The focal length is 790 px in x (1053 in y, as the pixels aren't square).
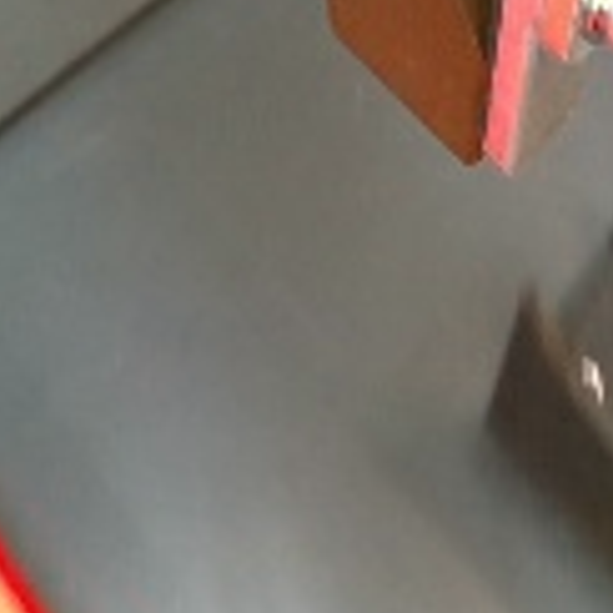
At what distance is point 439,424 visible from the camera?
29.3 cm

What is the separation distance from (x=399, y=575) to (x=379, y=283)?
85 millimetres

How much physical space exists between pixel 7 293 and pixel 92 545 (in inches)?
3.38

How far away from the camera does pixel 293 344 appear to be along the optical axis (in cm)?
30.7

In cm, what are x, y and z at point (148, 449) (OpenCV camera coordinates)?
(-5.6, 3.8, 29.6)

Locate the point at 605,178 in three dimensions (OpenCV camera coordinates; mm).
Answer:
(129, -41, 327)

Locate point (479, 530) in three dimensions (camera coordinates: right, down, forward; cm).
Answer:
(6.1, 5.8, 27.9)

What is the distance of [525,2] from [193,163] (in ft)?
0.805

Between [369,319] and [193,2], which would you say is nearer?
[369,319]

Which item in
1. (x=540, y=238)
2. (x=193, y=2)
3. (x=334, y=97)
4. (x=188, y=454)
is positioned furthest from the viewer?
(x=193, y=2)

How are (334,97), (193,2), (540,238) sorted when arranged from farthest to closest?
(193,2) → (334,97) → (540,238)

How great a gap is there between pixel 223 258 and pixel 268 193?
0.029m

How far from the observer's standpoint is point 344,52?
35.6cm

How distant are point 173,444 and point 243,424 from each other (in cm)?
2.5

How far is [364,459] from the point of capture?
290 millimetres

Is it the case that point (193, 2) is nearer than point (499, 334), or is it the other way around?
point (499, 334)

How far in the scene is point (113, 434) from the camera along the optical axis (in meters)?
0.298

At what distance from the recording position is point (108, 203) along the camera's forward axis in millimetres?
333

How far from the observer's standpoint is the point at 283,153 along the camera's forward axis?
1.109ft

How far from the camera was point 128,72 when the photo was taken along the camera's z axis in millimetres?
357

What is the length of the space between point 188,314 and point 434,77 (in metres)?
0.194

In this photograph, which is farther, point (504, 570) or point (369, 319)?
point (369, 319)

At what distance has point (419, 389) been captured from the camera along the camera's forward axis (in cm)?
29.8
